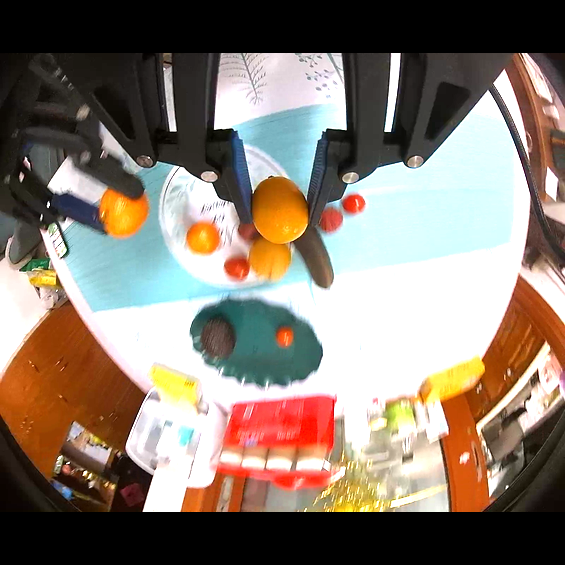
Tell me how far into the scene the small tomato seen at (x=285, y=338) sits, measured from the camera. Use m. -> Maybe 0.337 m.
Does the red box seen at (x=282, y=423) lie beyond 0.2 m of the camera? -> yes
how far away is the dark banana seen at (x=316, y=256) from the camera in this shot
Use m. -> About 0.255 m from the camera.
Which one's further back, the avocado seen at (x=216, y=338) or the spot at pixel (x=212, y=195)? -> That's the avocado seen at (x=216, y=338).
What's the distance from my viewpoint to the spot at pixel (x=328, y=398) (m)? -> Around 0.456 m.
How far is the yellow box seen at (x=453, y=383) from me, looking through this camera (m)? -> About 0.369 m from the camera.
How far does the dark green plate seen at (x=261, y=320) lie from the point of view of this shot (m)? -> 0.350 m or so.
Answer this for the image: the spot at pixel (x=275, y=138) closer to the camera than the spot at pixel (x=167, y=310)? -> yes
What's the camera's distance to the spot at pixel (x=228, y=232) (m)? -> The spot at pixel (x=228, y=232) sits about 0.284 m away.
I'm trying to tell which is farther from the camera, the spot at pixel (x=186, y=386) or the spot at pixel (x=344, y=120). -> The spot at pixel (x=186, y=386), by depth.
